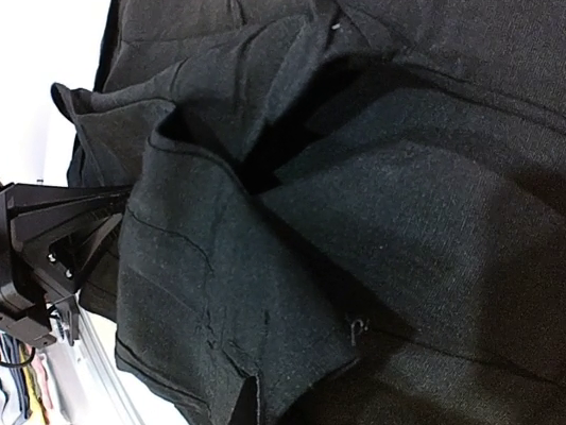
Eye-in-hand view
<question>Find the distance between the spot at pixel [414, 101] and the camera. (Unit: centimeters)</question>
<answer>9 cm</answer>
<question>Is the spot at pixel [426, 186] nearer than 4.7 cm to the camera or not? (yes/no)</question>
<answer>No</answer>
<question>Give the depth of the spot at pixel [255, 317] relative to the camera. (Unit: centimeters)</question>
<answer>10 cm</answer>
